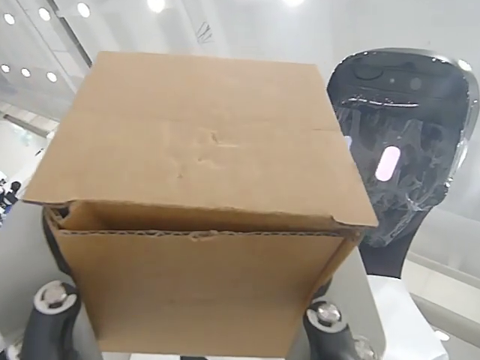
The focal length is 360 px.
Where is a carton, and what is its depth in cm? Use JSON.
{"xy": [196, 198], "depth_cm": 8.8}
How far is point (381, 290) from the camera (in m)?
0.39
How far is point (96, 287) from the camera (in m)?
0.10
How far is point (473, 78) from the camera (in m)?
0.34
